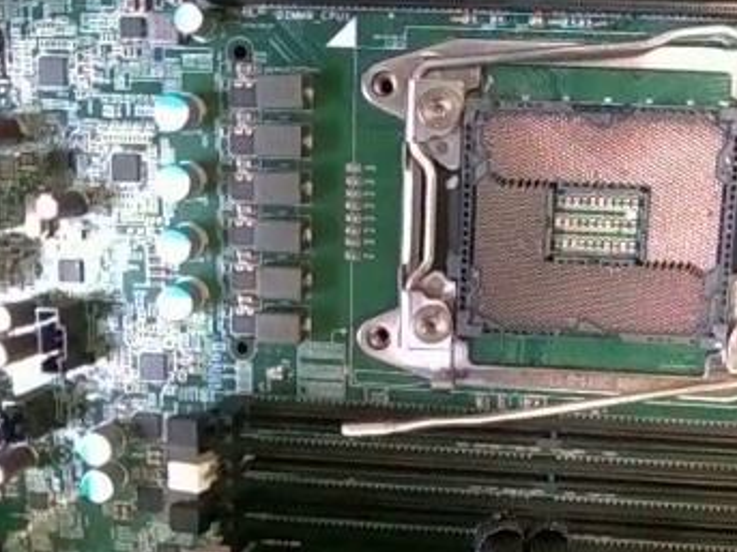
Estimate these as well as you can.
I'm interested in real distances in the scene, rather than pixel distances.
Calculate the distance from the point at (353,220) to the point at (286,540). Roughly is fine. I get 8 centimetres.
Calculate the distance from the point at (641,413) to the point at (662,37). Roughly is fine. I get 8 centimetres.
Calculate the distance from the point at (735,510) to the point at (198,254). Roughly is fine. I get 14 centimetres.
